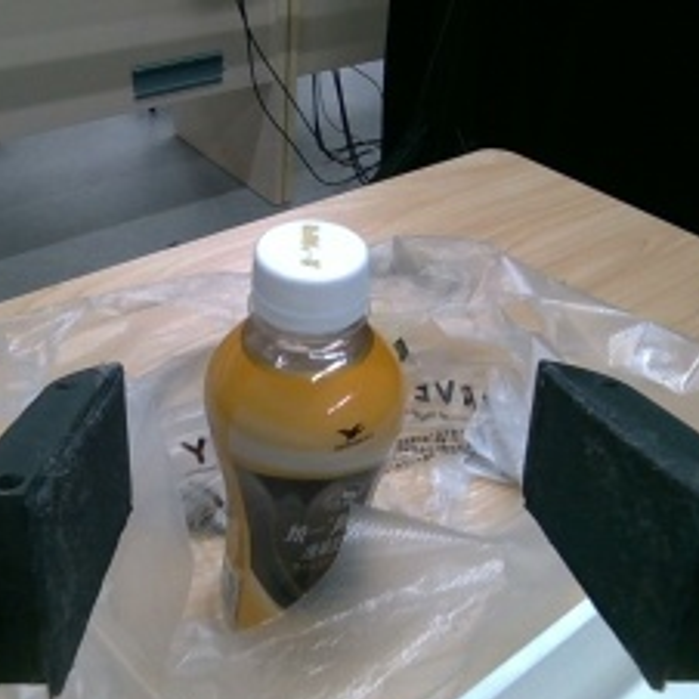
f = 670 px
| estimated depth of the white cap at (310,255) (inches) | 6.6 |
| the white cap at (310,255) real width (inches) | 1.1 |
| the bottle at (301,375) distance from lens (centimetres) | 17.5 |
